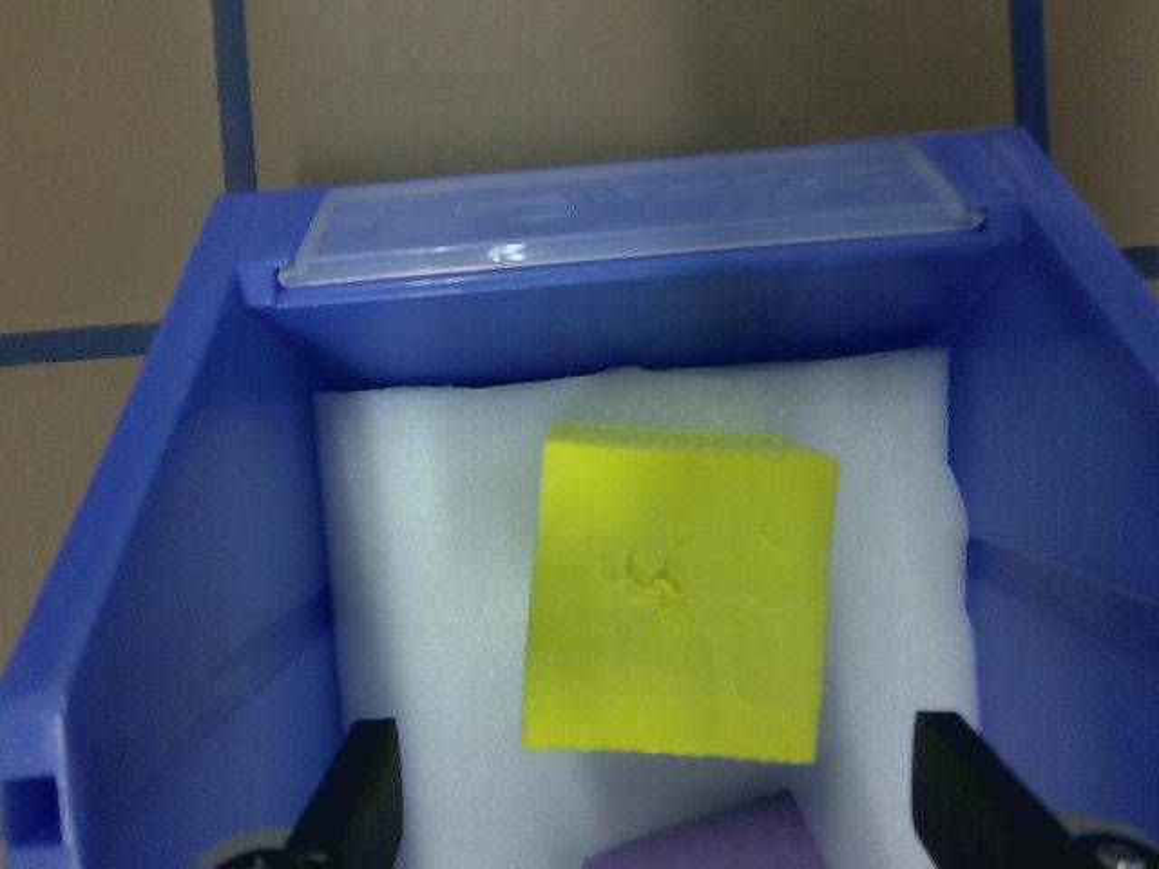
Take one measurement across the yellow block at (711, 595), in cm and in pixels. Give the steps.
Physical size ≈ 5.7 cm
Endpoints: (533, 582), (827, 605)
Apparent size = √((827 − 533)² + (605 − 582)²) = 295 px
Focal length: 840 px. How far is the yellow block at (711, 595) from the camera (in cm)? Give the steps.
Depth = focal length × physical size / apparent size = 840 × 5.7 / 295 = 16.2 cm
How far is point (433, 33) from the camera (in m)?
0.254
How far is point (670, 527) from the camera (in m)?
0.162
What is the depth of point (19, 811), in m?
0.121
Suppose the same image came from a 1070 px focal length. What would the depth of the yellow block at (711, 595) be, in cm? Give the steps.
Depth = focal length × physical size / apparent size = 1070 × 5.7 / 295 = 20.7 cm
